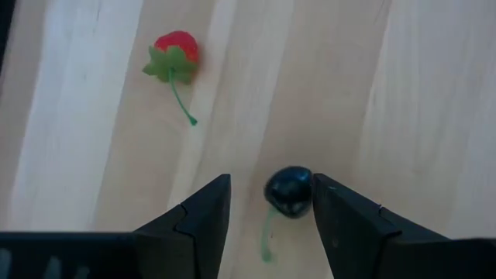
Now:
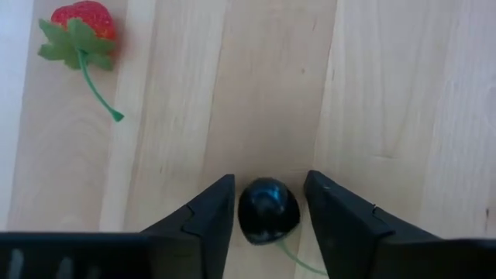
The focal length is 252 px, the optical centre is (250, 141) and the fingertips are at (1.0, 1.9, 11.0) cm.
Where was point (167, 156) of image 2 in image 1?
[227, 156]
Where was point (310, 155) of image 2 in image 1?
[349, 167]
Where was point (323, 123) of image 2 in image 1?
[363, 140]
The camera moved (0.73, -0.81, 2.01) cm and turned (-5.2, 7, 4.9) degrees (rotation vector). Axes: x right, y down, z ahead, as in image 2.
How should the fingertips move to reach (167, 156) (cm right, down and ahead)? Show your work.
Match in image 1: (227, 156)
Lens distortion: small
With the camera's turn undone = (227, 156) rotated by (5.2, -7, -4.9) degrees = (196, 136)
Disparity in x = 196 - 167 = 29 px
Pixels from centre = 196 - 250 = -54 px
Depth = (focal length · move right - pixels from centre · move ahead) / disparity = (252 · 0.73 - (-54) · 2.01) / 29 = (183.96 - (-108.54)) / 29 = 292.5 / 29 = 10.1 cm
Right of the camera = (x - centre x) · depth / focal length = (167 - 250) · 10.1 / 252 = -3.3 cm
Down from the camera = (y - centre y) · depth / focal length = (156 - 141) · 10.1 / 252 = 0.6 cm
Offset = (right, down, depth) - fingertips = (-3.3, 0.6, 10.1) - (1.0, 1.9, 11.0) = (-4.3, -1.3, -0.9) cm
Between the fingers? maybe
